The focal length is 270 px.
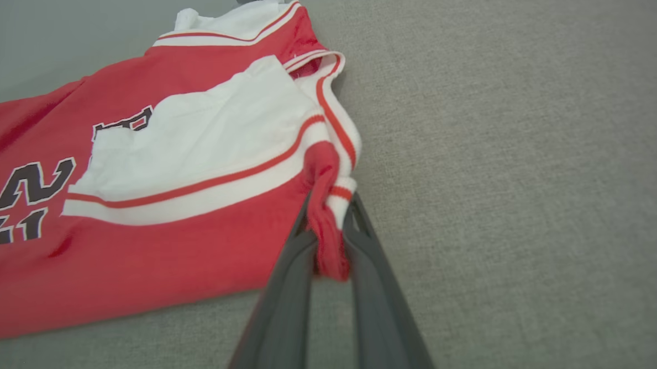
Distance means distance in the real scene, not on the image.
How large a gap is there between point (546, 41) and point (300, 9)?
7.34 inches

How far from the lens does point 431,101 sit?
0.169 m

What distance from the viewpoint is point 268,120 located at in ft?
0.530

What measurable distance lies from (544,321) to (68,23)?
2.884ft

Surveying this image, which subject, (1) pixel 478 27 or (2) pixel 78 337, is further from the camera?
(1) pixel 478 27

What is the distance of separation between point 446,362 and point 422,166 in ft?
0.304

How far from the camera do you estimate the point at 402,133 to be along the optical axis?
16.1 cm

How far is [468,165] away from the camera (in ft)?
0.473

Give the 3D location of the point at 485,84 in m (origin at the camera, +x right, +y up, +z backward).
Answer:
(0.100, 0.064, -0.167)

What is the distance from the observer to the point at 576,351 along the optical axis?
0.339 feet

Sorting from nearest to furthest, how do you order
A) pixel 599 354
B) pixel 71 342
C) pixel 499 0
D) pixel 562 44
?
pixel 599 354 < pixel 71 342 < pixel 562 44 < pixel 499 0

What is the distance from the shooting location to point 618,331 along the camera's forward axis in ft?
0.337

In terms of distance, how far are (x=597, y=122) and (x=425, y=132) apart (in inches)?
3.73

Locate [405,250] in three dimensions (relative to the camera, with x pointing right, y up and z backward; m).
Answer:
(0.038, -0.032, -0.131)

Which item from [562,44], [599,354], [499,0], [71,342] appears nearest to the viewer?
[599,354]

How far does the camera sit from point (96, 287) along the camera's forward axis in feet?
0.472

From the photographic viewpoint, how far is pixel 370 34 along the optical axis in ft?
0.699

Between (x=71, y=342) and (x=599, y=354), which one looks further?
(x=71, y=342)

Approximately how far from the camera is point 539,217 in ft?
0.414

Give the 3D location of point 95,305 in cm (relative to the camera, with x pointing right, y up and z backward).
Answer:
(-12.2, -6.4, -14.1)

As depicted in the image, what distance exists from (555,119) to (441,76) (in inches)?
2.80

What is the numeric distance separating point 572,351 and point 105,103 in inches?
13.45
